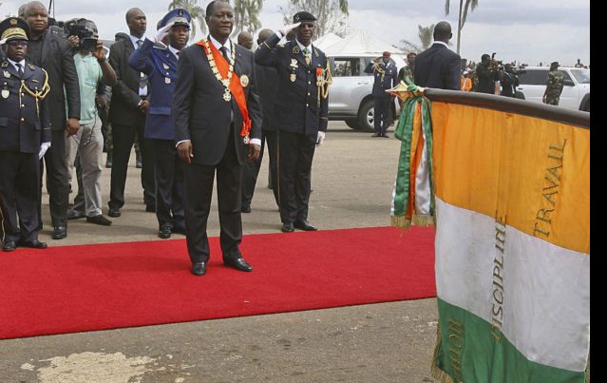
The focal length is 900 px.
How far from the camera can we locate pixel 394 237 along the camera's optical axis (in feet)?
26.4

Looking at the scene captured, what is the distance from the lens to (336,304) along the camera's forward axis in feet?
18.8

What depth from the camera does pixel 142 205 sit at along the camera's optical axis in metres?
9.78

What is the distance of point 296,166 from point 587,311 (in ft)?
19.3

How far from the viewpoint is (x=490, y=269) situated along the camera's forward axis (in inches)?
124

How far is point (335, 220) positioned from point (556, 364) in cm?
630

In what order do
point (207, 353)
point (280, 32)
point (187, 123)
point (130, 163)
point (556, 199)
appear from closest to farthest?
point (556, 199), point (207, 353), point (187, 123), point (280, 32), point (130, 163)

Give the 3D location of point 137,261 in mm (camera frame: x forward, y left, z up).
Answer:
(6823, 1260, -533)

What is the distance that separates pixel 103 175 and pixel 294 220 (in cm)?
477

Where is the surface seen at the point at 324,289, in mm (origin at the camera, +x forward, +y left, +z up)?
(6085, -141, -659)

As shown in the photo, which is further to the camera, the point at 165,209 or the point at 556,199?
the point at 165,209

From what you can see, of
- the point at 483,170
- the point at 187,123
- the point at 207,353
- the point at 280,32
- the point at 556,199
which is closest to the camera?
the point at 556,199

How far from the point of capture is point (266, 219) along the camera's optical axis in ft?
29.6

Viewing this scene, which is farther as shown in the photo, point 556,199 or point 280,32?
point 280,32

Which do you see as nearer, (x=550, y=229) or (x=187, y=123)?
(x=550, y=229)

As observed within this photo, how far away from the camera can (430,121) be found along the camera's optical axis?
11.7 feet

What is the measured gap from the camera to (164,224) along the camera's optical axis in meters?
7.94

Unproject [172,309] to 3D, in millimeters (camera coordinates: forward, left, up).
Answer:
(5509, 802, -721)

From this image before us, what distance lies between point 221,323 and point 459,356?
2.09 metres

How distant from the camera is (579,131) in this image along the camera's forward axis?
8.35 ft

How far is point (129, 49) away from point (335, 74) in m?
13.1

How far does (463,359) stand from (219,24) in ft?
12.1

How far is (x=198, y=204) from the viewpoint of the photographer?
649 centimetres
